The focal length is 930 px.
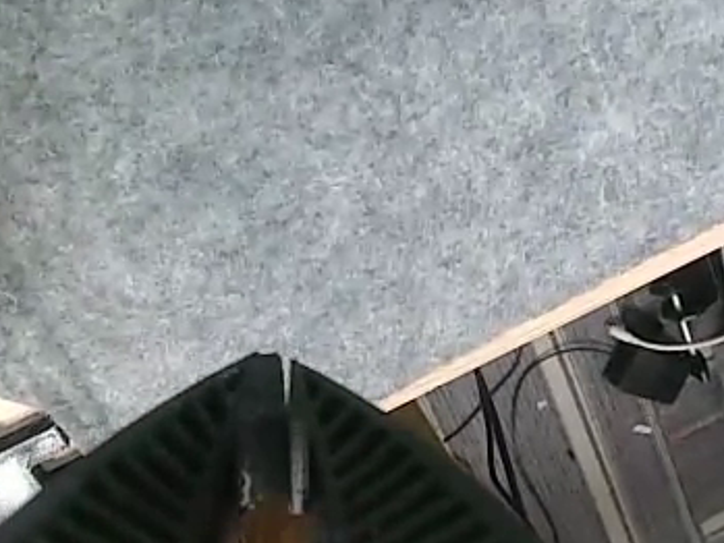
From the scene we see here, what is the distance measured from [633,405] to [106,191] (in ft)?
3.983

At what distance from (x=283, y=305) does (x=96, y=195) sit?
0.048m

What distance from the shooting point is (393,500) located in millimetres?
102

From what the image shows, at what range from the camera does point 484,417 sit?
1.259m

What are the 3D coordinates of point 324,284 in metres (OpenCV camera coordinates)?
(-0.009, 0.003, 0.213)

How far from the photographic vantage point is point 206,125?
193 millimetres

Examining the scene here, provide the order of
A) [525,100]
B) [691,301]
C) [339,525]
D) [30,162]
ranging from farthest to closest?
[691,301] → [525,100] → [30,162] → [339,525]

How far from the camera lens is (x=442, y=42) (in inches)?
7.87

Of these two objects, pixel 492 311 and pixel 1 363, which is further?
pixel 492 311

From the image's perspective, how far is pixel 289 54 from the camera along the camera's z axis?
0.193 meters

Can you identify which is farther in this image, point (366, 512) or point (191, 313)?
point (191, 313)

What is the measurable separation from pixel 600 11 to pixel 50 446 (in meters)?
0.156

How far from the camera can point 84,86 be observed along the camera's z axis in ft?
0.604

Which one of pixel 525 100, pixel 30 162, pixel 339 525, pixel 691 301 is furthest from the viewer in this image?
pixel 691 301

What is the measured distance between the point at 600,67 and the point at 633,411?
1.175 metres

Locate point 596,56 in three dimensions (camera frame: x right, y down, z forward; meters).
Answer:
(0.053, -0.048, 0.209)

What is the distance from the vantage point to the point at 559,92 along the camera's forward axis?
0.689 ft

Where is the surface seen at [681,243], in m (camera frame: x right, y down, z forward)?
(0.078, -0.007, 0.231)

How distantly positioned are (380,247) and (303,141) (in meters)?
0.031

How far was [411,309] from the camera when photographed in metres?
0.221

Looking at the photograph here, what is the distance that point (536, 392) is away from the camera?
1266 mm

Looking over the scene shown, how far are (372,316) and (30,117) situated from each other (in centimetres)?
8.7

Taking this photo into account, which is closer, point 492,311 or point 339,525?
point 339,525
